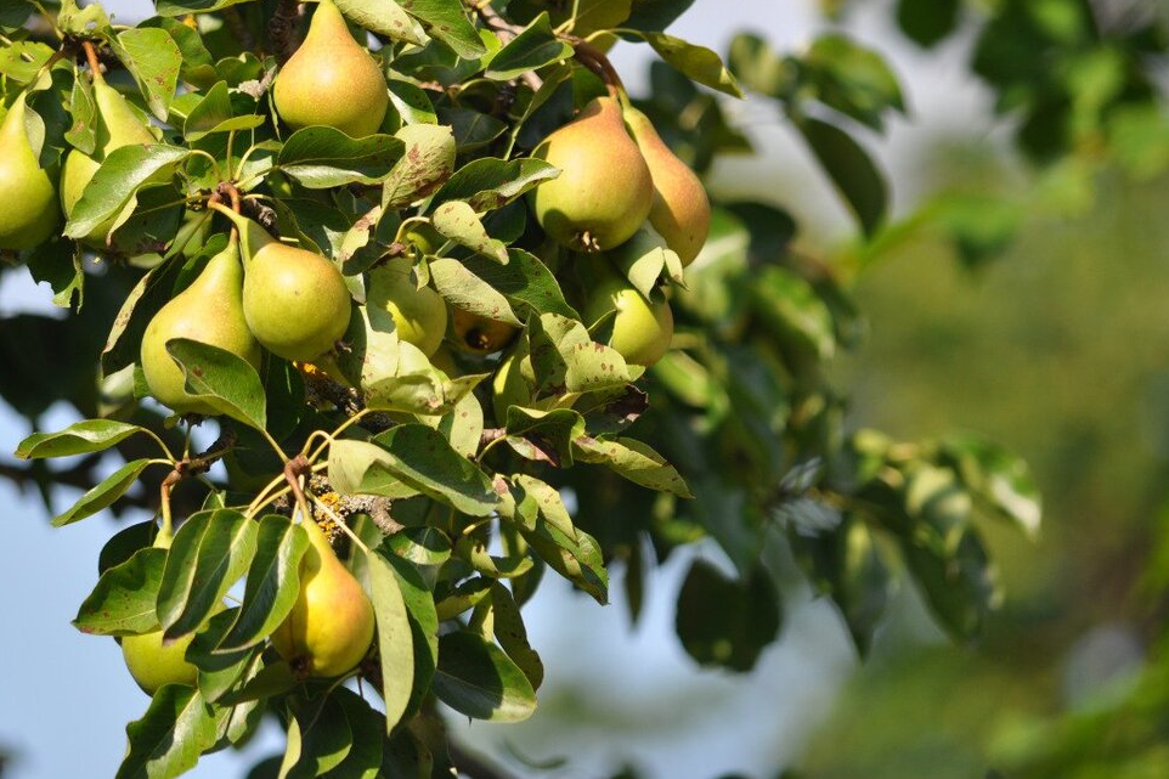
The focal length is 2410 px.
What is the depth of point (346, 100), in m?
1.119
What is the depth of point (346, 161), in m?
1.117
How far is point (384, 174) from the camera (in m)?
1.130
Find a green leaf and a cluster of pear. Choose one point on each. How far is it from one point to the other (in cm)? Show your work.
Green leaf: pixel (77, 439), depth ~ 112.6 cm
Cluster of pear: pixel (297, 639), depth ~ 107.3 cm
Gap in the image plane ~ 13.8 cm
Depth gap = 112.6 - 107.3 = 5.3 cm
Total distance = sqrt(gap in the image plane**2 + depth gap**2) = sqrt(13.8**2 + 5.3**2) = 14.8 cm
